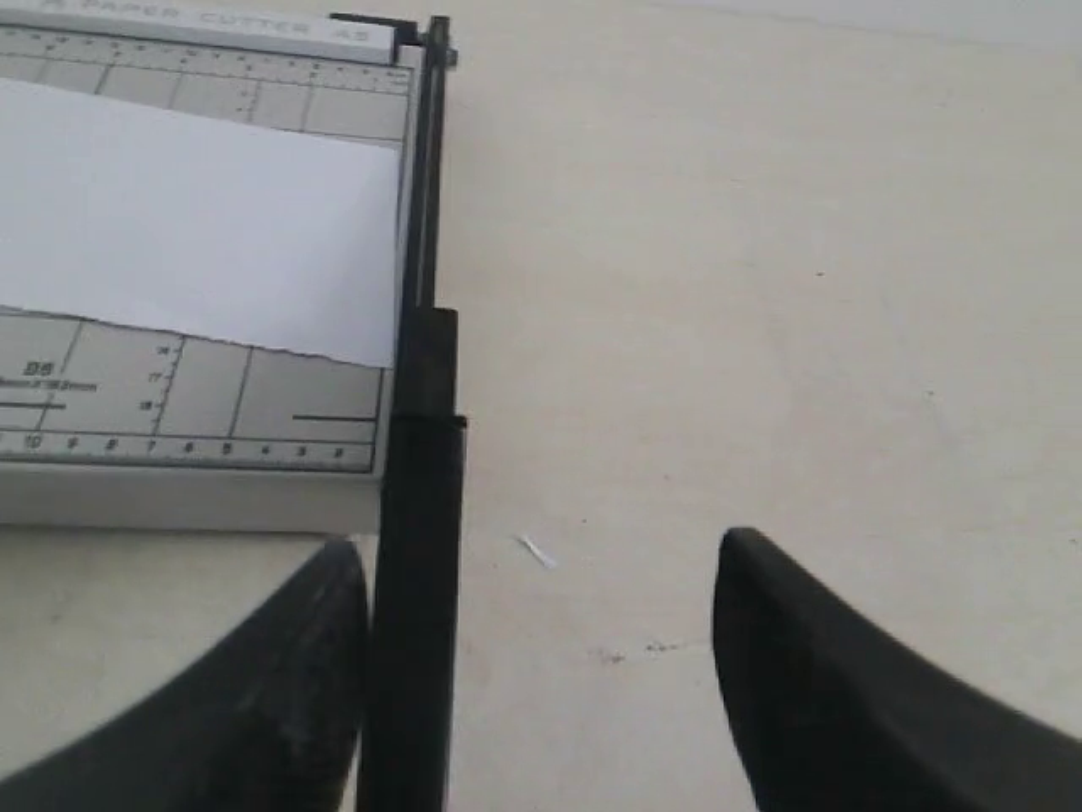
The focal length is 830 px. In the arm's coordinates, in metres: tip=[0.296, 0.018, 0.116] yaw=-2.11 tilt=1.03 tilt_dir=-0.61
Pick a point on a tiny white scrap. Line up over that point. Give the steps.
Tiny white scrap: at (536, 552)
Going straight down, the gripper lands at: (464, 805)
Offset right in the image ≈ 0.019 m
Offset up in the image ≈ 0.075 m
Image right, in the arm's axes = (cos(yaw), sin(yaw)) = (cos(-2.11), sin(-2.11)) = (-0.513, -0.858)
Image up, in the arm's axes = (-sin(yaw), cos(yaw)) = (0.858, -0.513)
Move = offset right × image right + offset up × image up = 0.019 × (-0.513, -0.858) + 0.075 × (0.858, -0.513) = (0.055, -0.055) m
Goal = tip + move = (0.296, 0.018) + (0.055, -0.055) = (0.351, -0.037) m
Distance to move = √(0.055² + (-0.055)²) = 0.078 m
Lined up already (within 0.02 m)? 0.078 ≥ 0.02, so no
